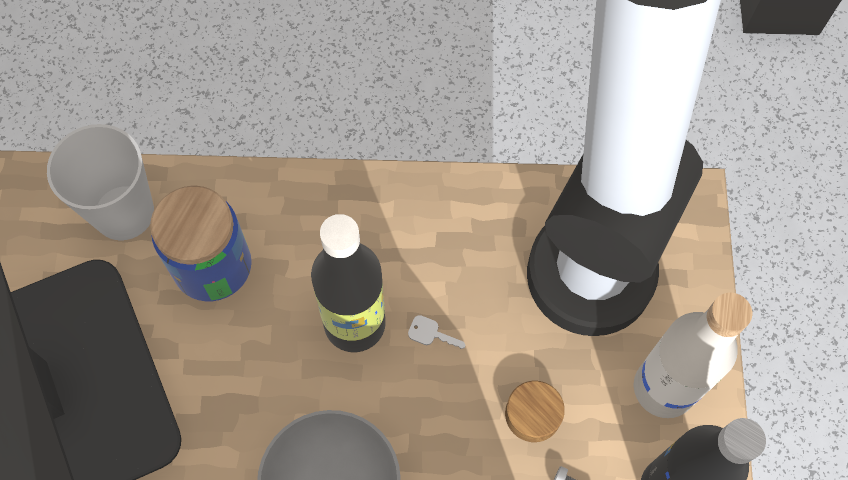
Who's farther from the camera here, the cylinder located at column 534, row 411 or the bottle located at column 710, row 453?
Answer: the cylinder
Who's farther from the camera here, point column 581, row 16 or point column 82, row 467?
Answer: point column 581, row 16
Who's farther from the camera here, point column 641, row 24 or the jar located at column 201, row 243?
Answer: the jar located at column 201, row 243
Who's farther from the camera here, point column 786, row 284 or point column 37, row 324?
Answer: point column 786, row 284
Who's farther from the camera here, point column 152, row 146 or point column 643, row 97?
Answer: point column 152, row 146
